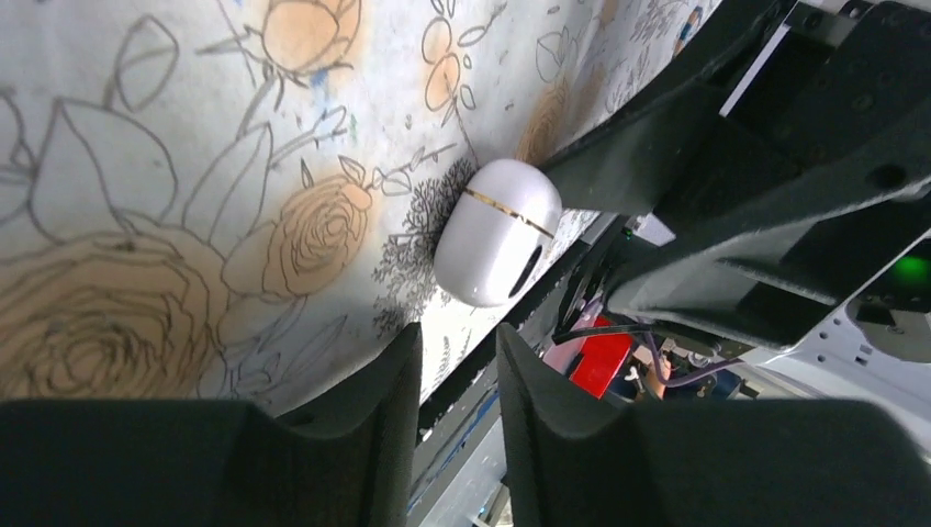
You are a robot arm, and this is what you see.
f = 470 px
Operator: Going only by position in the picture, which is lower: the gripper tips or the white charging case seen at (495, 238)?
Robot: the gripper tips
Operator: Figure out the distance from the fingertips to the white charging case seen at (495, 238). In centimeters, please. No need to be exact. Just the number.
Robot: 4
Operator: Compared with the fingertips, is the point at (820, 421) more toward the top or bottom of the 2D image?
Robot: bottom
